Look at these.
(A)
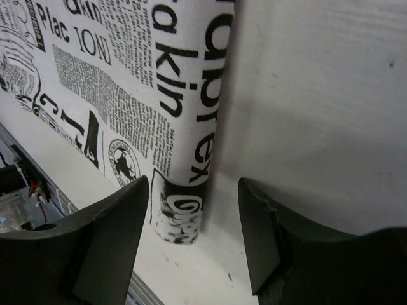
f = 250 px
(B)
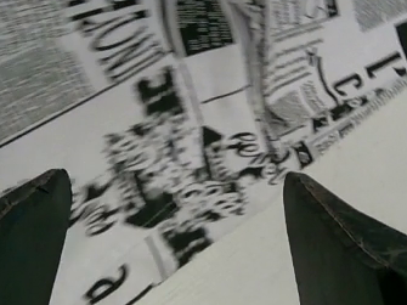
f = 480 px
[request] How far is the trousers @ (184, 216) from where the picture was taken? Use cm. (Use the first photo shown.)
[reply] That's 16.9 centimeters.
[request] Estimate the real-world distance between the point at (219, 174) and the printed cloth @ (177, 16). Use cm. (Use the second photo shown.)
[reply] My estimate is 11.3 centimeters.
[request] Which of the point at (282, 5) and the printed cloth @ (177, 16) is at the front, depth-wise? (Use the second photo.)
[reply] That's the printed cloth @ (177, 16).
